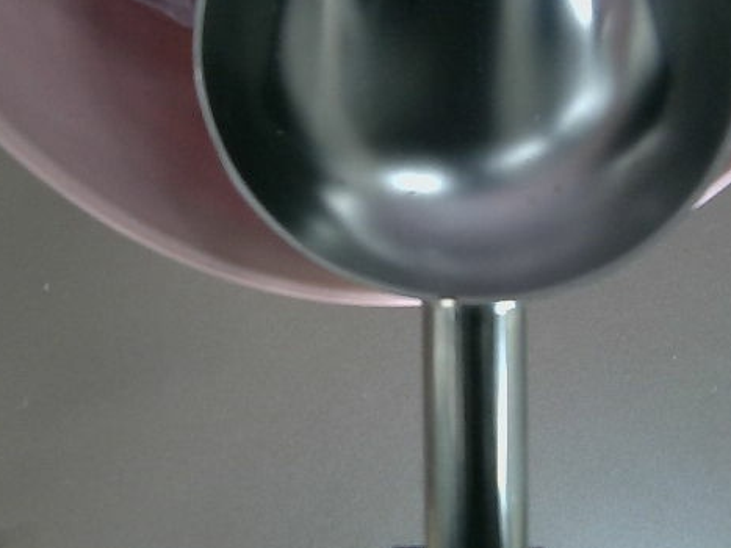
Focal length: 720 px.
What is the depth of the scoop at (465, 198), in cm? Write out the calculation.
Real size ≈ 7.8 cm
Endpoints: (253, 204), (697, 192)
Size in the image = √((697 − 253)² + (204 − 192)²) = 444 px
Depth = focal length × real size / size in the image = 720 × 7.8 / 444 = 12.6 cm
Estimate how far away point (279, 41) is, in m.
0.13
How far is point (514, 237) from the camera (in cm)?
12.4
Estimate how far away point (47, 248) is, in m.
0.22
